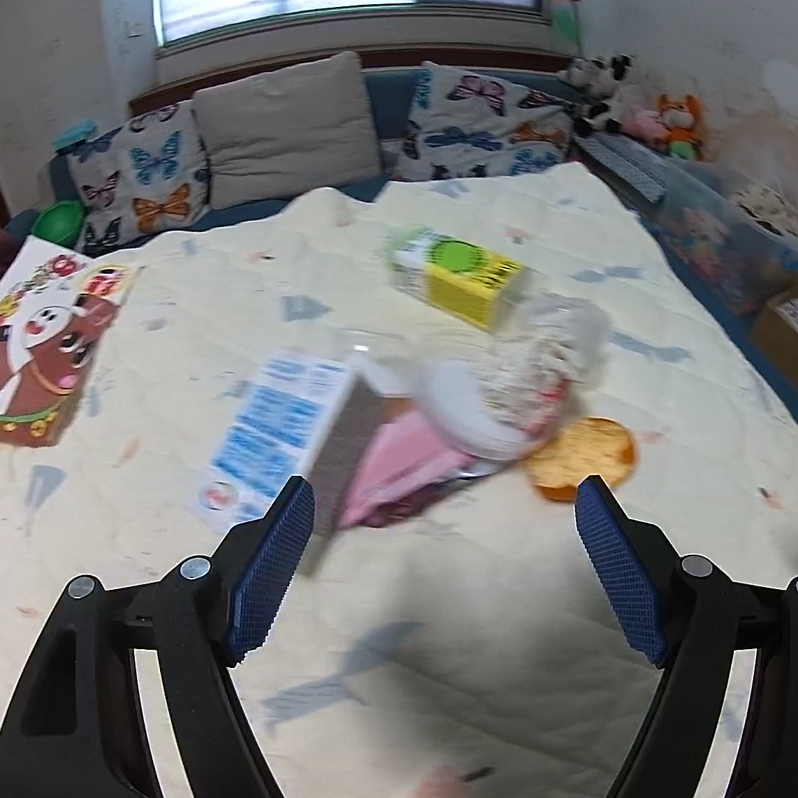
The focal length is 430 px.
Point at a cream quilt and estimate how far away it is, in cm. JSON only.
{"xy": [444, 629], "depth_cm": 18.7}
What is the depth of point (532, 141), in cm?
132.9
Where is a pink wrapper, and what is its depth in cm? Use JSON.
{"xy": [395, 462], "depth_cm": 22.6}
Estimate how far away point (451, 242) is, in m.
0.351
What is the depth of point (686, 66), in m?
1.015
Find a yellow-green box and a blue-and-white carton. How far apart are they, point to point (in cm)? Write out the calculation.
Yellow-green box: at (465, 277), depth ≈ 32.1 cm
Blue-and-white carton: at (276, 434), depth ≈ 20.0 cm
Difference across the image ≈ 14.3 cm
Depth difference = 32.1 - 20.0 = 12.1 cm
Straight-line distance = √(difference across the image² + depth difference²) = √(14.3² + 12.1²) = 18.7 cm
